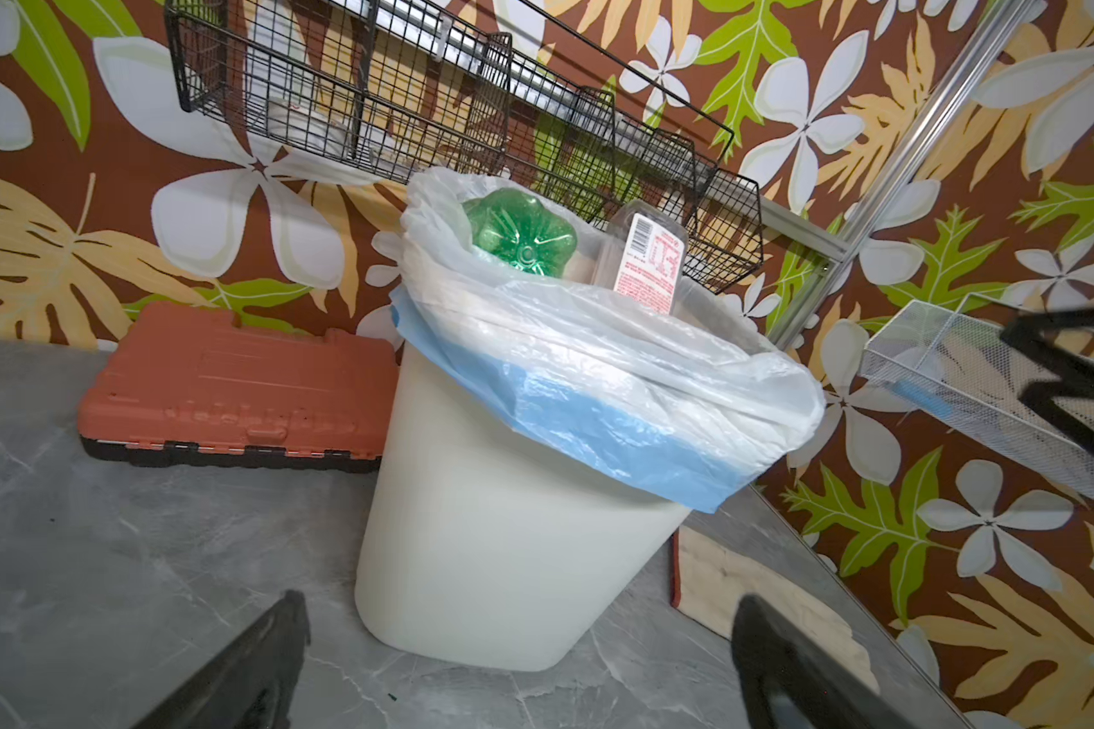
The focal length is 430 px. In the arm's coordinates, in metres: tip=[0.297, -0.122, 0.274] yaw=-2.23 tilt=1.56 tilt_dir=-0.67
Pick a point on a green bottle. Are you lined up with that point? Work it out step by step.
Green bottle: at (521, 232)
Spot straight below the gripper: below the picture
Offset right in the picture ≈ -0.016 m
Offset up in the picture ≈ 0.156 m
Picture right, in the arm's axes = (cos(yaw), sin(yaw)) = (cos(-2.23), sin(-2.23)) = (-0.612, -0.790)
Picture up, in the arm's axes = (-sin(yaw), cos(yaw)) = (0.790, -0.612)
Move = offset right · picture right + offset up · picture up = -0.016 · (-0.612, -0.790) + 0.156 · (0.790, -0.612) = (0.133, -0.083) m
Target = tip + move = (0.297, -0.122) + (0.133, -0.083) = (0.430, -0.205) m
Distance to move = √(0.133² + (-0.083)²) = 0.157 m
Lined up (within 0.02 m)? 0.157 ≥ 0.02, so no
